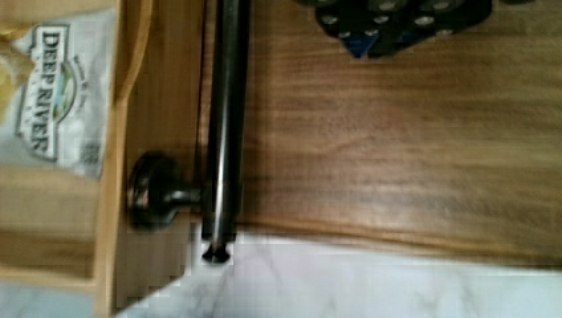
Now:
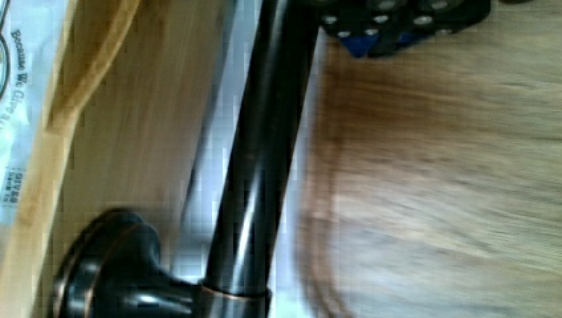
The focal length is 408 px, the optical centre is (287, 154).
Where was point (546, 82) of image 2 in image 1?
[287, 36]
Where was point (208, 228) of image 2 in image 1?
hidden
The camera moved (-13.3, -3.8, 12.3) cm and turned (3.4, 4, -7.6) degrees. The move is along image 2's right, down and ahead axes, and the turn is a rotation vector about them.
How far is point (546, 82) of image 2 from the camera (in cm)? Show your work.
Match in image 1: (287, 36)
Lens distortion: small
Without the rotation = (287, 36) rotated by (-3.4, -4, 7.6) degrees = (273, 61)
Shift in x = 273 - 546 = -273 px
Pixels from centre = 273 - 287 = -14 px
Depth = (focal length × move right - pixels from centre × move ahead) / shift = (408 × (-13.3) - (-14) × 12.3) / (-273) = (-5426.4 - (-172.2)) / (-273) = -5254.2 / (-273) = 19.2 cm
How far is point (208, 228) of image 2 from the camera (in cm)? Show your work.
Match in image 1: hidden, so can't triangulate
Depth ≈ 21.5 cm
